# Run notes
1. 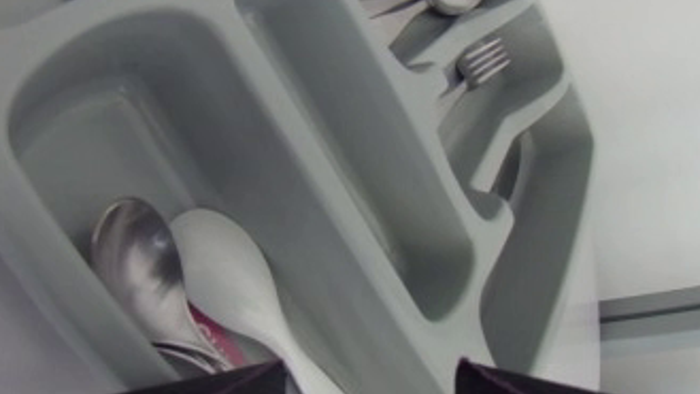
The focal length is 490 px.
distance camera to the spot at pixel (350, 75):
16 cm
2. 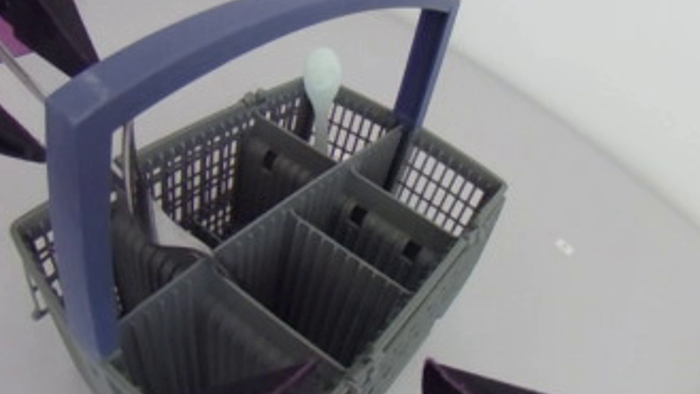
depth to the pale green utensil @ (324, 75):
30 cm
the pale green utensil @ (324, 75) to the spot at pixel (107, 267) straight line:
21 cm
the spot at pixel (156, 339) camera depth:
17 cm
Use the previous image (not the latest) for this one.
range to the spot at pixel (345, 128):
17 cm
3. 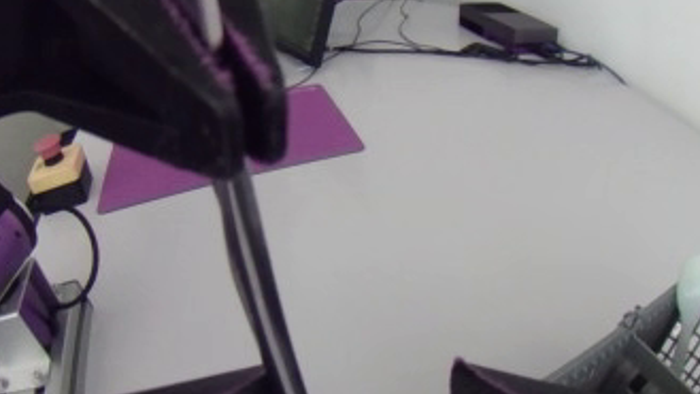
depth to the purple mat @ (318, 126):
68 cm
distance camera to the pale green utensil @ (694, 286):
22 cm
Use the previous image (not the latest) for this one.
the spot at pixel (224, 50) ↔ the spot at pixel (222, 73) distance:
44 cm
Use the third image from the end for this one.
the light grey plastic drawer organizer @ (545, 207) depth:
30 cm
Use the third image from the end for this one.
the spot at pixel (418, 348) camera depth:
14 cm
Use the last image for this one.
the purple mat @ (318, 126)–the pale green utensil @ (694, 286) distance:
53 cm
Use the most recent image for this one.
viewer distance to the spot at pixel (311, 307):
40 cm
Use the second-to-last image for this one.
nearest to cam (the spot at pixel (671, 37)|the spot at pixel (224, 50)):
The spot at pixel (224, 50)
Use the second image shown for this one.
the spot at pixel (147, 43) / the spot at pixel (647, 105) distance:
66 cm
